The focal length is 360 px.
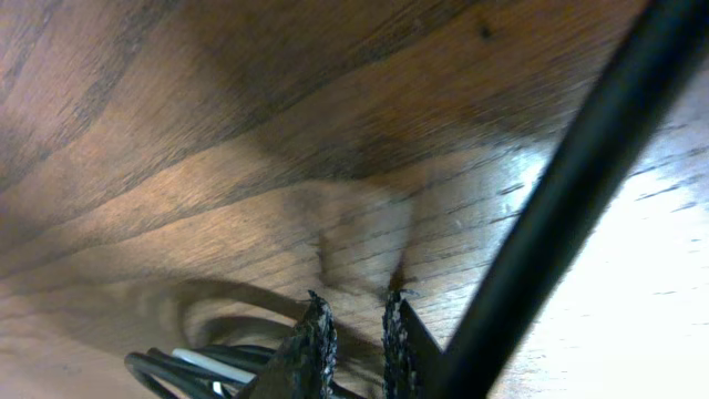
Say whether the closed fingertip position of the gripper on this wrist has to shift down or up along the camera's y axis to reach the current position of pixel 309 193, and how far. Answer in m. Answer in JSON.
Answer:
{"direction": "up", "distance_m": 0.036}

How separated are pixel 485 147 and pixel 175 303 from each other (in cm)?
12.6

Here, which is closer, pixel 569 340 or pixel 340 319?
pixel 569 340

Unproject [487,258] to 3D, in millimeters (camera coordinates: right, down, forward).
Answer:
(30, 13, 78)

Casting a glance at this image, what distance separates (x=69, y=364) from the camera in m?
0.24

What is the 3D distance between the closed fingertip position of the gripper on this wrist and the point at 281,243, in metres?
0.03

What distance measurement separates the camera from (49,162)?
0.334 feet

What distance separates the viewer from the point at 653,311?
0.07m

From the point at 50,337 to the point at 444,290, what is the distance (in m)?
0.25

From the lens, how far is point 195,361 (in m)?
0.14

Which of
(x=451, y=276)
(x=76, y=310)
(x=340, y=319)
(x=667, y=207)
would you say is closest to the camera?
(x=667, y=207)

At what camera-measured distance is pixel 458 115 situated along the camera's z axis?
0.06 meters

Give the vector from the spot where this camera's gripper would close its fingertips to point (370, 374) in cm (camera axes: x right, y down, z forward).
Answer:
(0.7, 2.8, 3.3)

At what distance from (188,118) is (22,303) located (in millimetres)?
190

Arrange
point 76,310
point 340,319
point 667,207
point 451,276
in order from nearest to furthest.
point 667,207, point 451,276, point 340,319, point 76,310

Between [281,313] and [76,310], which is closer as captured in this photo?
[281,313]

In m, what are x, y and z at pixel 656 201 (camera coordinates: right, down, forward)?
(0.052, 0.001, 0.060)

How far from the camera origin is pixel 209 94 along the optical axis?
7.2 centimetres

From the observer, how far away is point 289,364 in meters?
0.06

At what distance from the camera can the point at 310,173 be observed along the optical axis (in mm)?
77

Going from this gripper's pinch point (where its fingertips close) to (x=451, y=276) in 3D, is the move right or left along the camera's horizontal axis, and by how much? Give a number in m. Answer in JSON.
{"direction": "right", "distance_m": 0.024}

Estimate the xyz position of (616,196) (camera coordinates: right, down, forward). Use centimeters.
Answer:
(4.6, 0.0, 6.2)

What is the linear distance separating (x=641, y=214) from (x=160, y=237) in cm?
12.0

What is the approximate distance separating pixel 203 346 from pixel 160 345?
0.04 meters

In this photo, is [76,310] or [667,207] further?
[76,310]

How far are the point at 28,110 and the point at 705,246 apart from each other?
15.0 centimetres

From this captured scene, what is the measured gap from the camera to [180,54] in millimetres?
68
